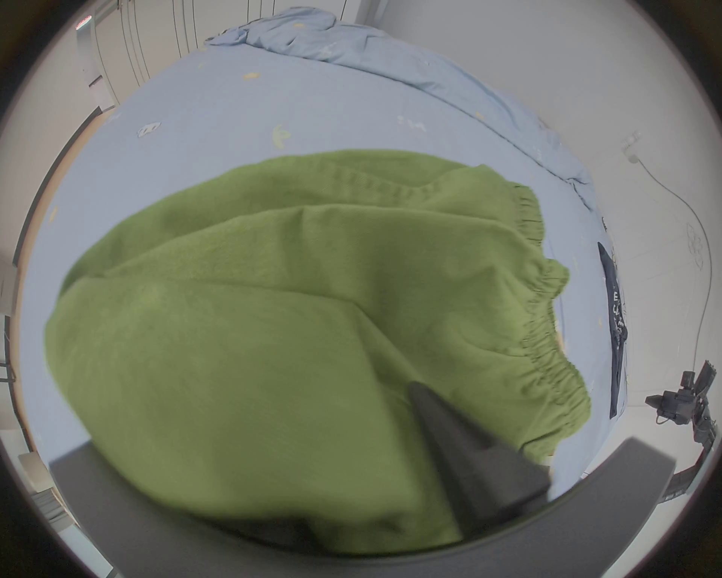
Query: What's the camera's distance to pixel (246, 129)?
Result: 0.168 meters
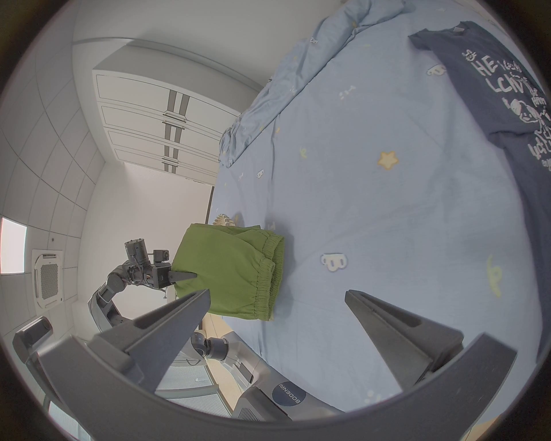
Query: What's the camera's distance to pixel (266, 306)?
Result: 0.301 meters
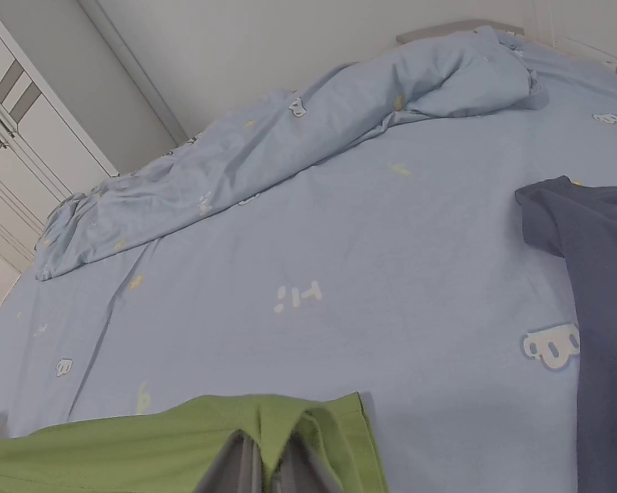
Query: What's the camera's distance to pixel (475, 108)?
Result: 0.422 meters
